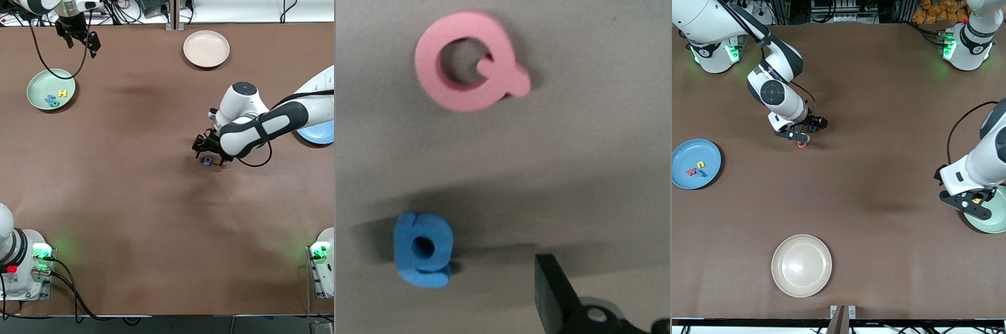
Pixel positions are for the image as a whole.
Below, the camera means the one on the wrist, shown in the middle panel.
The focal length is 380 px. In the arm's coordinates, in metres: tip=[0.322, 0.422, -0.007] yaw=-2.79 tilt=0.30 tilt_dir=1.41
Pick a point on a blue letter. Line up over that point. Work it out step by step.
Blue letter: at (423, 251)
Spot straight below the gripper: (427, 261)
Offset right in the picture ≈ -0.001 m
Offset up in the picture ≈ 0.010 m
Picture right, in the arm's axes = (cos(yaw), sin(yaw)) = (cos(-2.79), sin(-2.79)) = (-0.939, -0.344)
Picture up, in the arm's axes = (-sin(yaw), cos(yaw)) = (0.344, -0.939)
Move = offset right × picture right + offset up × picture up = -0.001 × (-0.939, -0.344) + 0.010 × (0.344, -0.939) = (0.004, -0.009) m
New position = tip + move = (0.322, 0.422) + (0.004, -0.009) = (0.326, 0.413) m
Length of the move = √(0.004² + (-0.009)²) = 0.010 m
Already lined up (within 0.02 m)? 0.010 < 0.02, so yes
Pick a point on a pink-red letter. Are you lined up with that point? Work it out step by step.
Pink-red letter: at (470, 63)
Spot straight below the gripper: (427, 261)
Offset right in the picture ≈ 0.018 m
Offset up in the picture ≈ 0.088 m
Picture right, in the arm's axes = (cos(yaw), sin(yaw)) = (cos(-2.79), sin(-2.79)) = (-0.939, -0.344)
Picture up, in the arm's axes = (-sin(yaw), cos(yaw)) = (0.344, -0.939)
Move = offset right × picture right + offset up × picture up = 0.018 × (-0.939, -0.344) + 0.088 × (0.344, -0.939) = (0.013, -0.089) m
New position = tip + move = (0.322, 0.422) + (0.013, -0.089) = (0.335, 0.333) m
Length of the move = √(0.013² + (-0.089)²) = 0.090 m
Lined up (within 0.02 m)? 0.090 ≥ 0.02, so no
